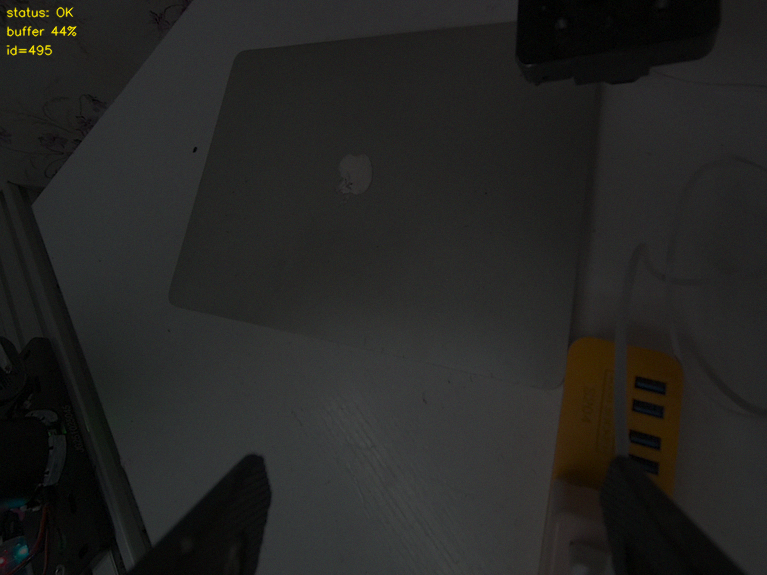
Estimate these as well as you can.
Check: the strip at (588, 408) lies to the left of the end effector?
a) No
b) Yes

a)

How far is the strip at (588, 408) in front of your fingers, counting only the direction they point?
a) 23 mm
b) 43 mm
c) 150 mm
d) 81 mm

d)

